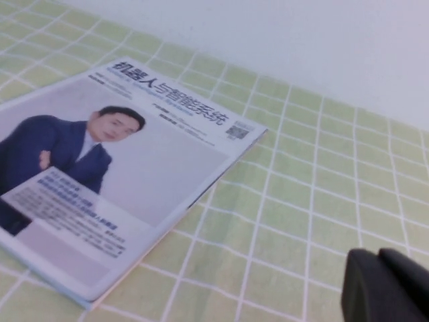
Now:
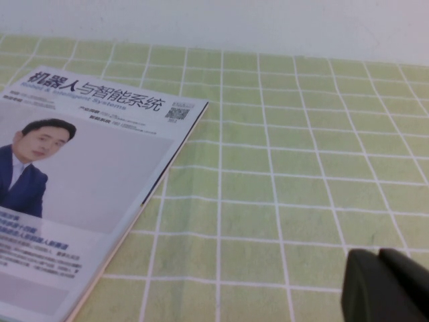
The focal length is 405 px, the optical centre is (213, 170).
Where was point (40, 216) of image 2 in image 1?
[98, 193]
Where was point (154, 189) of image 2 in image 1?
[201, 197]
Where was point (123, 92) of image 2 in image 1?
[193, 100]
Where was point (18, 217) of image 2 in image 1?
[79, 189]
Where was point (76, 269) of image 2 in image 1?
[120, 251]
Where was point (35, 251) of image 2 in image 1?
[87, 224]
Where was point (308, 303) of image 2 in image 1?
out of view
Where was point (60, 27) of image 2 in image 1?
[150, 25]
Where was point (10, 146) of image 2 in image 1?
[85, 122]
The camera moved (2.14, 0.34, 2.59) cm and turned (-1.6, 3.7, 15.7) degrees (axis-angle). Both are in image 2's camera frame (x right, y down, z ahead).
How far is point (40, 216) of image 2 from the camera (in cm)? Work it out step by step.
Match in image 1: (98, 193)
Lens distortion: small
With the camera's turn undone = (98, 193) rotated by (1.6, -3.7, -15.7) degrees = (79, 217)
Disparity in x = 79 - 40 = 39 px
Pixels from centre = 79 - 213 = -134 px
Depth = (focal length * move right - pixels from centre * move ahead) / disparity = (405 * 2.14 - (-134) * 2.59) / 39 = (866.7 - (-347.06)) / 39 = 1213.76 / 39 = 31.1 cm
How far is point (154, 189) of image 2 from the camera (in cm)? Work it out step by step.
Match in image 1: (201, 197)
Lens distortion: small
With the camera's turn undone = (201, 197) rotated by (1.6, -3.7, -15.7) degrees = (181, 192)
Disparity in x = 181 - 154 = 27 px
Pixels from centre = 181 - 213 = -32 px
Depth = (focal length * move right - pixels from centre * move ahead) / disparity = (405 * 2.14 - (-32) * 2.59) / 27 = (866.7 - (-82.88)) / 27 = 949.58 / 27 = 35.2 cm
